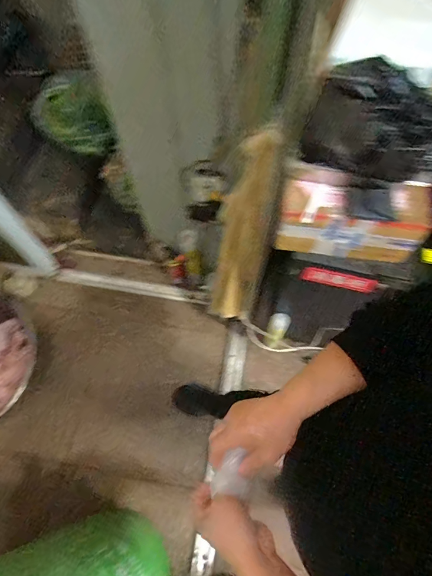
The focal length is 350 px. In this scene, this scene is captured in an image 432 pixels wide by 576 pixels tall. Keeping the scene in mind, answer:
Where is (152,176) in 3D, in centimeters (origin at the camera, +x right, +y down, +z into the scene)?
(-20.7, -35.9, 116.7)

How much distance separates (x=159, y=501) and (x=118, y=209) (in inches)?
48.67

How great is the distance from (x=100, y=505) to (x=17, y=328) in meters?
0.761

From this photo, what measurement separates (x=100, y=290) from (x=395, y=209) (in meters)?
1.222

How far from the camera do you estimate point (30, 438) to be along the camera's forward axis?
131.3 cm

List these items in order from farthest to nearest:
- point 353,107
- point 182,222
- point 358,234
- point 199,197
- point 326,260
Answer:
point 182,222 → point 199,197 → point 326,260 → point 358,234 → point 353,107

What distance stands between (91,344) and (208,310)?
1.723 feet

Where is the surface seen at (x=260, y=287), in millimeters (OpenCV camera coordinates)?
(143, 2, 1126)

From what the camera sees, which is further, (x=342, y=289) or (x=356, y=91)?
(x=342, y=289)

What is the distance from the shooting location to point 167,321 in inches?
61.65

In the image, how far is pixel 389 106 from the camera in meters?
0.721

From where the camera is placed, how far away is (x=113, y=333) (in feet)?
4.984

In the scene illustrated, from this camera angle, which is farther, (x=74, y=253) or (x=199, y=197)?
(x=74, y=253)

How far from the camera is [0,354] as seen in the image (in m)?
1.369

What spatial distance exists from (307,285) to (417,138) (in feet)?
1.515

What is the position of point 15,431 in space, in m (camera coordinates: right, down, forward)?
(-0.780, 0.562, 1.316)

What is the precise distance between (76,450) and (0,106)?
1334 mm

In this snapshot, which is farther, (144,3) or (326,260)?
(326,260)

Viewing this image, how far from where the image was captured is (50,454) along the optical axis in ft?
4.238

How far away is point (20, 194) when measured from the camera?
1.510 meters

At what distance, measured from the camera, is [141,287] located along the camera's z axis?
5.336ft

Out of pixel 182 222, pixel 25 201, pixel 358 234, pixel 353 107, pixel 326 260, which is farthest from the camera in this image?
pixel 25 201

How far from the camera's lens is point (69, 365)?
1432 mm
